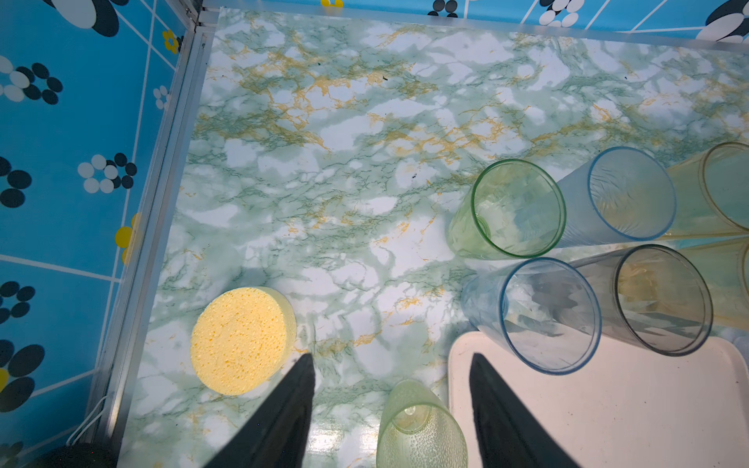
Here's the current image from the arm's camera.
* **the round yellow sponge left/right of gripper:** Left
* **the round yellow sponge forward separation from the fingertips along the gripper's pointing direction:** 15 centimetres
